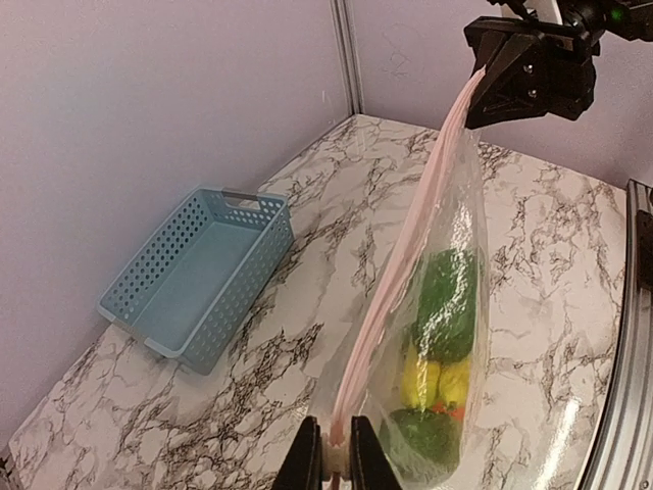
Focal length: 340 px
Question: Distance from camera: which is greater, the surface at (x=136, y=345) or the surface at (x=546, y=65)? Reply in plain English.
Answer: The surface at (x=136, y=345), by depth.

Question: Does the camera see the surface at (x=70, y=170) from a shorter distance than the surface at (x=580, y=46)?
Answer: No.

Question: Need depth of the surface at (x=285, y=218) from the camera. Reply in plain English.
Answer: Its depth is about 530 mm.

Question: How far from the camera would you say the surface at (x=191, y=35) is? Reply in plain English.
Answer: Looks like 475 mm.

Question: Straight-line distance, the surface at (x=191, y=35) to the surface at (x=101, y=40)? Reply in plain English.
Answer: roughly 162 mm

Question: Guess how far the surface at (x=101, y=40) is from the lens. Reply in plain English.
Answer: It's about 362 mm away.

